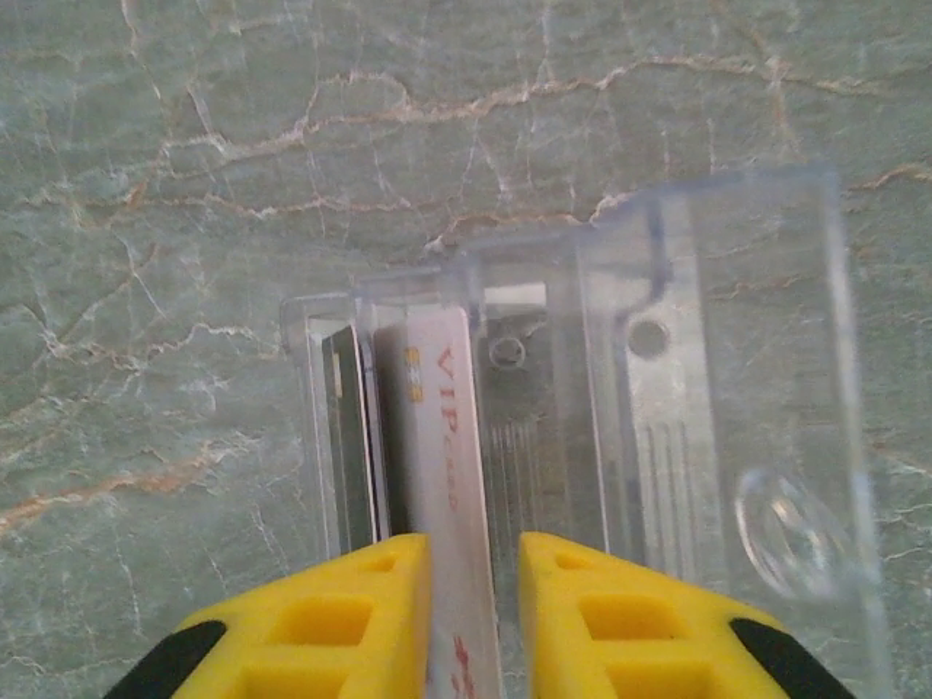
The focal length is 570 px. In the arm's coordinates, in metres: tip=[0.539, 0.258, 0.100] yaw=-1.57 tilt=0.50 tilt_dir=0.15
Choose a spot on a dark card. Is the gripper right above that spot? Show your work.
Dark card: at (345, 423)
Going straight down, the gripper lands at: (477, 545)
Gap right in the picture: about -0.044 m
Gap up in the picture: about 0.015 m
Picture right, in the arm's axes = (cos(yaw), sin(yaw)) = (cos(-1.57), sin(-1.57)) = (0.001, -1.000)
Picture up, in the arm's axes = (-sin(yaw), cos(yaw)) = (1.000, 0.001)
Move = gap right * picture right + gap up * picture up = -0.044 * (0.001, -1.000) + 0.015 * (1.000, 0.001) = (0.015, 0.044) m
Target = tip + move = (0.539, 0.258) + (0.015, 0.044) = (0.554, 0.302) m
Length of the move = sqrt(0.015^2 + 0.044^2) = 0.046 m
Lined up (within 0.02 m)? 0.046 >= 0.02, so no
